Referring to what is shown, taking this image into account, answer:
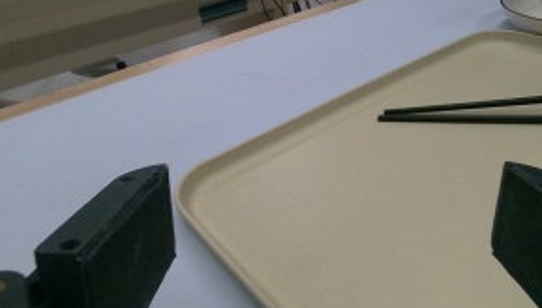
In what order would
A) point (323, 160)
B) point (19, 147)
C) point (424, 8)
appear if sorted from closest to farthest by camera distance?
point (323, 160)
point (19, 147)
point (424, 8)

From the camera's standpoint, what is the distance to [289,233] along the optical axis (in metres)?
0.226

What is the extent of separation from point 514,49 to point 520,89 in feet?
0.285

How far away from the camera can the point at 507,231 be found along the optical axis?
0.092m

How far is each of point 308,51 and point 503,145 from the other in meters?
0.249

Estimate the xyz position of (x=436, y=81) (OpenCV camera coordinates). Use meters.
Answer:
(0.147, -0.064, 0.356)

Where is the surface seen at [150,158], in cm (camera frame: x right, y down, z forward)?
(-9.0, 0.4, 31.3)

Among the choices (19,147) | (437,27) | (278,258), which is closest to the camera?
(278,258)

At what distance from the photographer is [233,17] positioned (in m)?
1.592

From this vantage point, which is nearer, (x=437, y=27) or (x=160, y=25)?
(x=437, y=27)

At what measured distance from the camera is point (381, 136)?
294 mm

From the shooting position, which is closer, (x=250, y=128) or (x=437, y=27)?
(x=250, y=128)

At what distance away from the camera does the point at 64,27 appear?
1.321m

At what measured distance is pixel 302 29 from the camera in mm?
523

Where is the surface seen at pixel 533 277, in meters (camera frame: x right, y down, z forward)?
(0.056, 0.026, 0.083)

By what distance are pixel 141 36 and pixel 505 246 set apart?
1519 millimetres

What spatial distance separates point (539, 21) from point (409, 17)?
0.555 feet

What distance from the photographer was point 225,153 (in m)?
0.284

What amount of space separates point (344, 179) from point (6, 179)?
0.252m

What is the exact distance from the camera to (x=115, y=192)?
0.086 meters

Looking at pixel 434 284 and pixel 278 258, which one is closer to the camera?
pixel 434 284

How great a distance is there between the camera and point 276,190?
258 millimetres

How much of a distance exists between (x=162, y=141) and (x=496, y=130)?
253 mm
